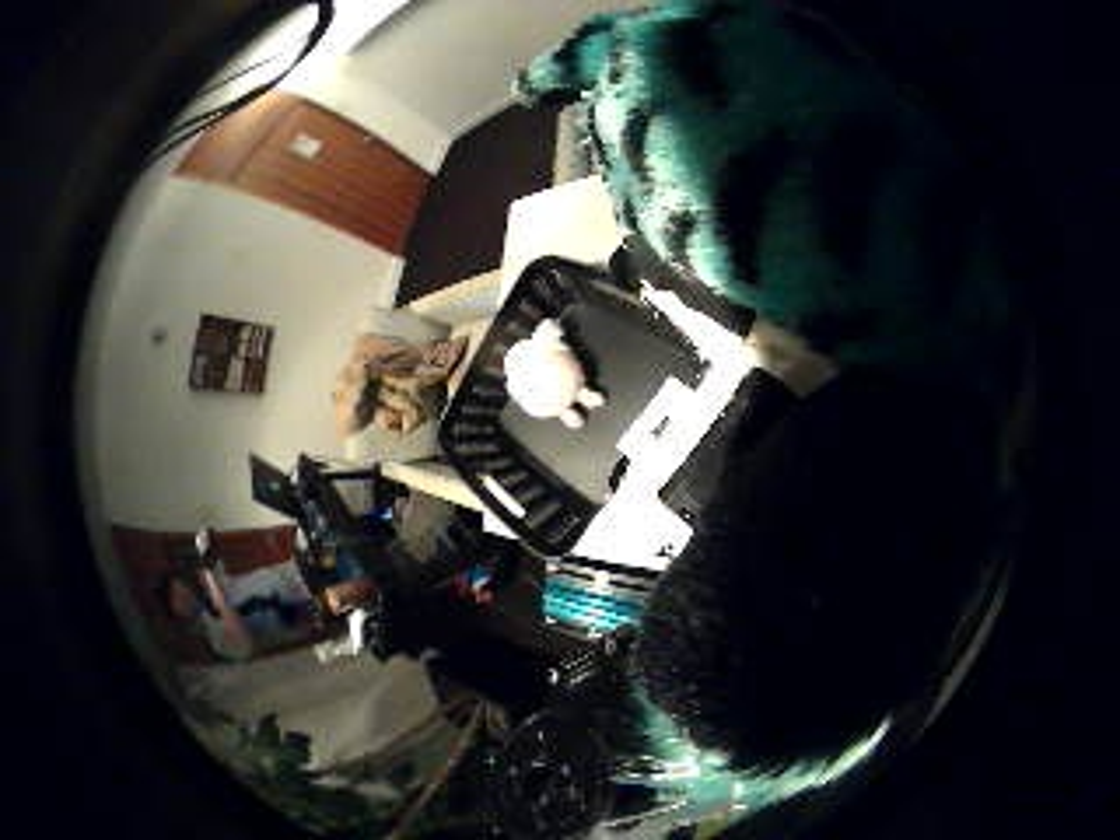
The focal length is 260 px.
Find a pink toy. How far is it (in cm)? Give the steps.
Location: (547, 383)
Edge pixels: (524, 341), (575, 425)
Apparent size = √((575 - 524)² + (425 - 341)²) = 98 px
True size ≈ 16.1 cm
Distance from the camera = focal length · true size / apparent size = 260 · 16.1 / 98 = 42.7 cm
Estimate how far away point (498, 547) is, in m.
1.05
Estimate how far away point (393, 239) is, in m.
2.11
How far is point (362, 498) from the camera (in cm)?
207.2
